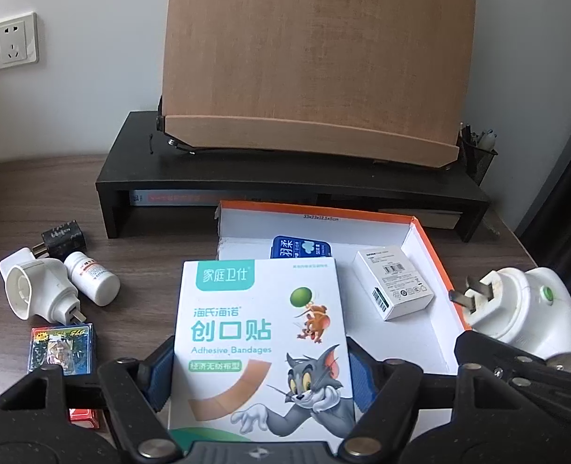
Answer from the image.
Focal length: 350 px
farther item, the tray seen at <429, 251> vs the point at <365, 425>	the tray seen at <429, 251>
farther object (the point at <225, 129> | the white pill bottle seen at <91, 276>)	the point at <225, 129>
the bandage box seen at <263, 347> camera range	12 cm
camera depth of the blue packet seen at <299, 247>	34 cm
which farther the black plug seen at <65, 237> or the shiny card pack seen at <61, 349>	the black plug
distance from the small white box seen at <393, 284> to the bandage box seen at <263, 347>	24 cm
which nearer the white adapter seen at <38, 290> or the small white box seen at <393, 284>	the white adapter
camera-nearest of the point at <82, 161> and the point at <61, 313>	the point at <61, 313>
